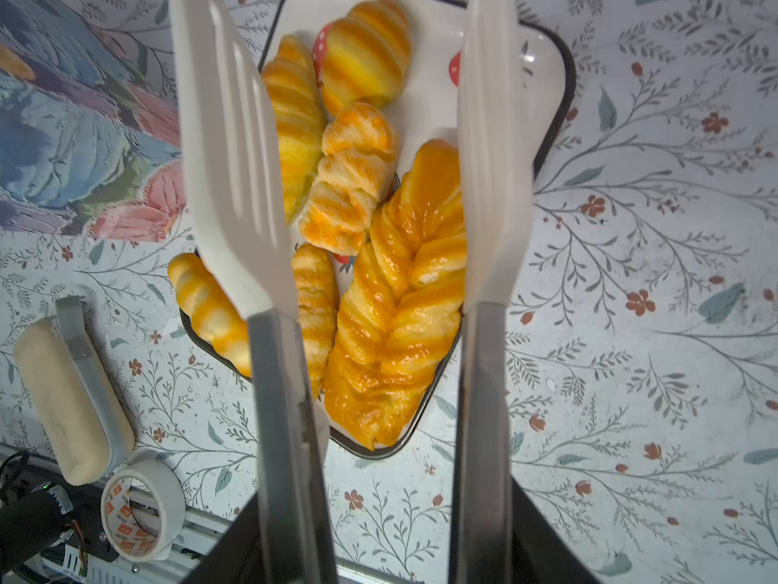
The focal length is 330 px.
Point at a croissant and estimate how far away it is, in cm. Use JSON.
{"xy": [350, 187], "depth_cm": 25.7}
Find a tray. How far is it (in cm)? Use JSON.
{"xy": [421, 114], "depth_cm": 28.0}
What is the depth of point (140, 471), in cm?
35.0
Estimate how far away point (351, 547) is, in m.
0.309
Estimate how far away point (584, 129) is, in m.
0.251
